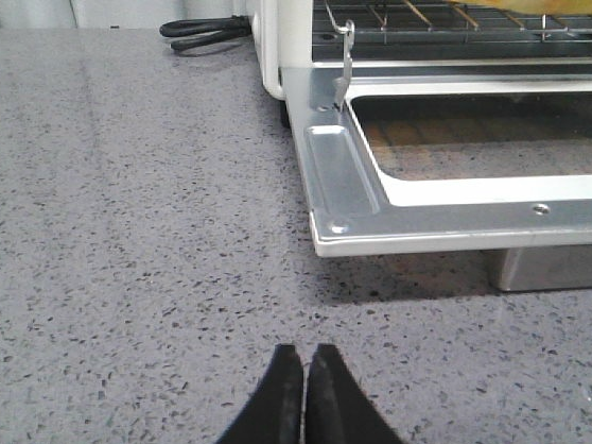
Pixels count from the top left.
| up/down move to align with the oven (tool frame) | 1.4 cm up. |
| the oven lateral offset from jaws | 7.4 cm to the right. |
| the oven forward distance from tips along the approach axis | 21.8 cm. |
